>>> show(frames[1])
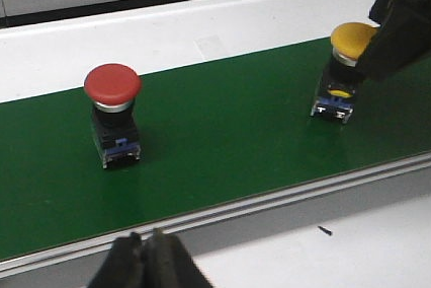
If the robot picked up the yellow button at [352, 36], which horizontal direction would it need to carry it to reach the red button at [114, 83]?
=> left
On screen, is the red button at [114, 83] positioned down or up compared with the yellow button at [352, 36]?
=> down
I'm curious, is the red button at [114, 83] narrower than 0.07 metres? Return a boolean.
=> true
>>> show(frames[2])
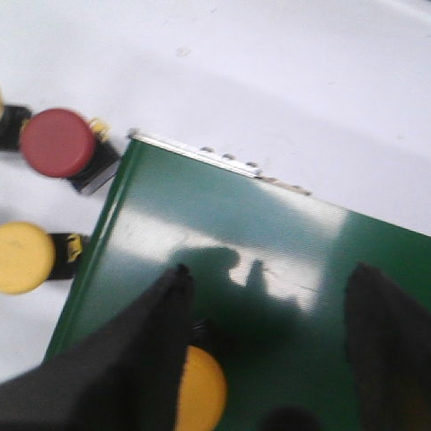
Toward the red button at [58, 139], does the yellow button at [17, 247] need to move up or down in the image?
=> up
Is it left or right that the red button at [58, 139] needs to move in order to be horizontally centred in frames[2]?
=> right
